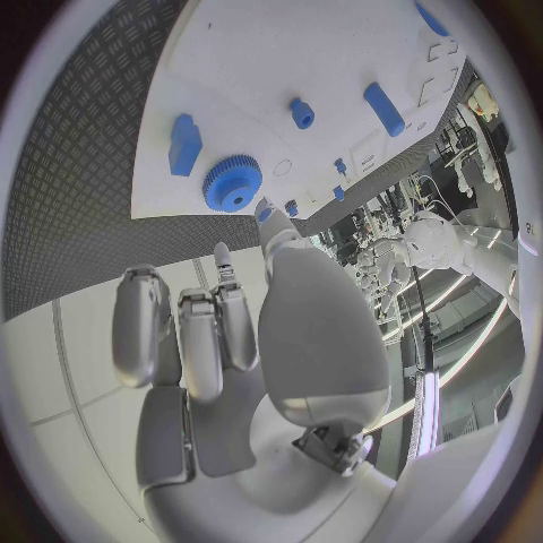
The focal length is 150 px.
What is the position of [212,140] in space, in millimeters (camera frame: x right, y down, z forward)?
(-40, -77, 93)

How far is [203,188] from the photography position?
132mm

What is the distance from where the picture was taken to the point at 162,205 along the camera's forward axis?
123 mm

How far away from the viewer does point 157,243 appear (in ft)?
0.57

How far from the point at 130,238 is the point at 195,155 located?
132mm

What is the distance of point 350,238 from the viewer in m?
1.79

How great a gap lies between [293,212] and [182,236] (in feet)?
0.61

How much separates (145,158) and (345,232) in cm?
208.6

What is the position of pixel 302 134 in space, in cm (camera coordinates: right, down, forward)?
(3.5, -10.5, 12.2)

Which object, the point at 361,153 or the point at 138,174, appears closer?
the point at 138,174

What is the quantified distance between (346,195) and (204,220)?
38.4 centimetres

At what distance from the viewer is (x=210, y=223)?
0.21 meters

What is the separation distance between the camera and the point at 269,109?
0.08 meters

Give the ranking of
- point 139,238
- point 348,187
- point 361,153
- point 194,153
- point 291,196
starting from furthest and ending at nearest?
point 348,187, point 291,196, point 361,153, point 139,238, point 194,153

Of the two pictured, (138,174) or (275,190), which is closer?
(138,174)

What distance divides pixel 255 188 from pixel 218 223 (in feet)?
0.30

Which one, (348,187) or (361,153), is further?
(348,187)

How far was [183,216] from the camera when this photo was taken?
16.1 cm

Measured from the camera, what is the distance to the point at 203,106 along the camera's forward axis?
0.219 feet

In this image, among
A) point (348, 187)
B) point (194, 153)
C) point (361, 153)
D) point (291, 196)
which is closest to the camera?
point (194, 153)

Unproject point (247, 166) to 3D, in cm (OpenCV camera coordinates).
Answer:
(-1.7, -7.4, 12.2)

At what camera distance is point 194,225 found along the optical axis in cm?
19.0

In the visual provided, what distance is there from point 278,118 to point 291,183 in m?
0.12
